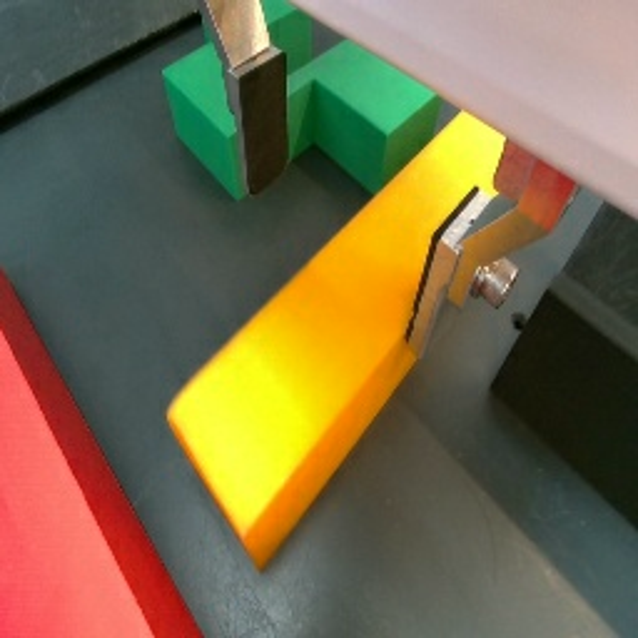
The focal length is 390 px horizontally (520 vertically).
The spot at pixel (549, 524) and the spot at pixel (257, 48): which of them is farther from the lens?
the spot at pixel (257, 48)

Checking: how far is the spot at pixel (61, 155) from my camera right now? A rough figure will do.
~22 cm

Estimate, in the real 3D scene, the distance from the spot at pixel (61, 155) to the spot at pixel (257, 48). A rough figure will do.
~14 cm

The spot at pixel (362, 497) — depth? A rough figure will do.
~14 cm

